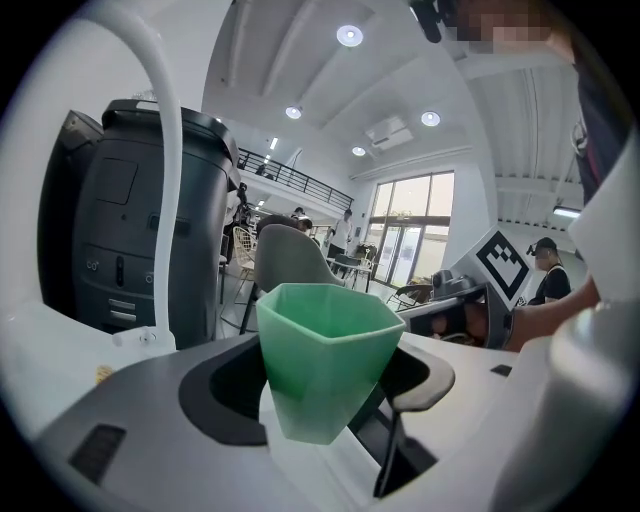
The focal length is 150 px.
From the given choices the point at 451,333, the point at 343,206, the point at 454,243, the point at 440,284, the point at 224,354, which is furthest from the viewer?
the point at 343,206

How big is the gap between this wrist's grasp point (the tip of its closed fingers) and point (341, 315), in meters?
0.013

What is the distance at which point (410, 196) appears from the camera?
4694 mm

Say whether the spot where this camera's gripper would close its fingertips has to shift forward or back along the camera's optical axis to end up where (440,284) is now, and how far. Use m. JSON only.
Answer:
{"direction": "forward", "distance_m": 0.040}

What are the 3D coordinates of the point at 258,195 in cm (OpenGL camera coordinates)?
(-242.7, 248.7, -559.1)

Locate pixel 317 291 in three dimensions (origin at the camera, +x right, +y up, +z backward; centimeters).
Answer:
(-0.1, -2.7, -11.4)

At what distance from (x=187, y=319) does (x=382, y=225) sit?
6.071 meters

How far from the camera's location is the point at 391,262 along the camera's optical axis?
16.463ft

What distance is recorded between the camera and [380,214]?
18.614 feet

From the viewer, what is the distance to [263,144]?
15.403 ft

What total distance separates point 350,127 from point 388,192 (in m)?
2.855

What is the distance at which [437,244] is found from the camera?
12.541 ft

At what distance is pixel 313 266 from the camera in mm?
521

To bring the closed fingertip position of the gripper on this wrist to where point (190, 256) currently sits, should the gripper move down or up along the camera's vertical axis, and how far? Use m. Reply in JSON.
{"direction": "up", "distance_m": 0.055}

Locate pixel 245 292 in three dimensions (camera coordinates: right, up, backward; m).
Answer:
(-0.904, -0.437, -1.730)

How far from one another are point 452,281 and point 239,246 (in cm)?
117.1

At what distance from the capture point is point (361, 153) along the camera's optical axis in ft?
16.426

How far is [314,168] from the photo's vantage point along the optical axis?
5516 mm

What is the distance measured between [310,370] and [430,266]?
5092 mm

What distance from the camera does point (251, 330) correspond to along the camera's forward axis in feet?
3.442

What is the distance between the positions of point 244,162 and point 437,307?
21.124ft

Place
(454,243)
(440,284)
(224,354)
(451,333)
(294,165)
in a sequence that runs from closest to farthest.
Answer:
(224,354) → (451,333) → (440,284) → (454,243) → (294,165)

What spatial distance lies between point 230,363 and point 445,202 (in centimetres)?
558.4

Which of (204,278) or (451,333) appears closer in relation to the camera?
(451,333)

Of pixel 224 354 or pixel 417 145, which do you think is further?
pixel 417 145

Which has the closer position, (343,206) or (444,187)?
(444,187)

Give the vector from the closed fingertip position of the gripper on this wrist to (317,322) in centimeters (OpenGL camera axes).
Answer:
(-0.9, 0.0, -0.7)
